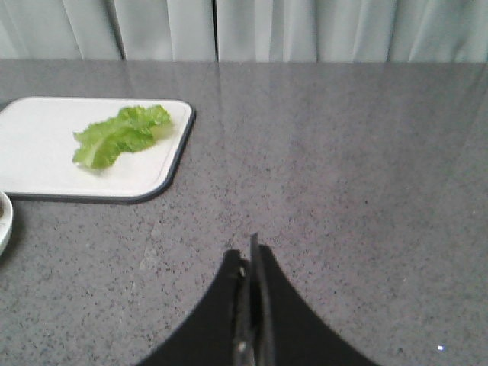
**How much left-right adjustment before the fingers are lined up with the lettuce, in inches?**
6 inches to the left

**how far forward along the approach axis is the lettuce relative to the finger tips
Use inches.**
about 16 inches

